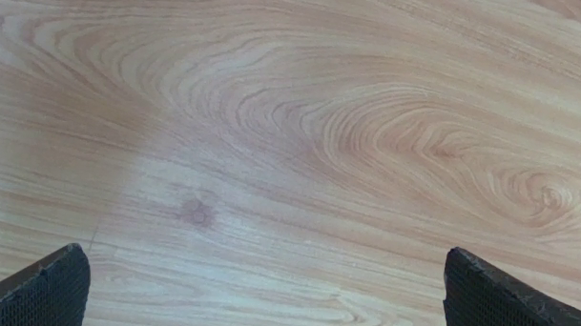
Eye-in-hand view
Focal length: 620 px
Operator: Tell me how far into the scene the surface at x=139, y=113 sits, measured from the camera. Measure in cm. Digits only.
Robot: 24.9
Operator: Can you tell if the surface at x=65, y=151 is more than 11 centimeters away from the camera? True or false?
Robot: True
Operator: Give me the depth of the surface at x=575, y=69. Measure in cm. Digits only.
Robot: 33.8
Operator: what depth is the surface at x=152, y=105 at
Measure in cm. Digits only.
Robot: 25.0
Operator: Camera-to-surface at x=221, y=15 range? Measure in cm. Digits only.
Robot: 25.6
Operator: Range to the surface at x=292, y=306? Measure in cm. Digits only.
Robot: 29.2
